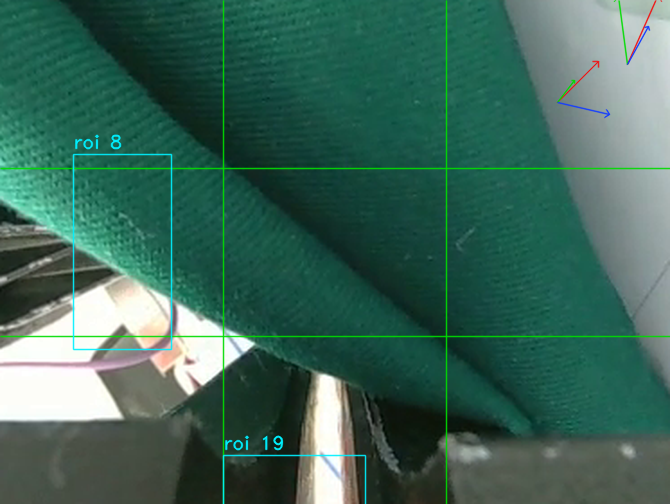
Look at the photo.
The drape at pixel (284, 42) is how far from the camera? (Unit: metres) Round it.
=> 0.07 m
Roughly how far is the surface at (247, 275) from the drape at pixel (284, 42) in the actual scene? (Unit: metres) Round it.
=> 0.02 m
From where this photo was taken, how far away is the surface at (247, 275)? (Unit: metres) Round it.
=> 0.07 m
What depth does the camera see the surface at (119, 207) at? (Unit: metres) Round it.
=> 0.07 m
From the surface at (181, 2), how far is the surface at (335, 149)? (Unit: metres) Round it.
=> 0.02 m
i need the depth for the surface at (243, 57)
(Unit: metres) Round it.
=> 0.07 m
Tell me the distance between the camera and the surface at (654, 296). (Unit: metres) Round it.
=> 0.09 m
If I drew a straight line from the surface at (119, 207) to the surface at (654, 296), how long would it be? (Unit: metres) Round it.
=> 0.06 m
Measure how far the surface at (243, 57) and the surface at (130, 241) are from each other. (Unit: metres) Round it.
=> 0.02 m
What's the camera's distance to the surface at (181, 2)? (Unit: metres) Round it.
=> 0.06 m
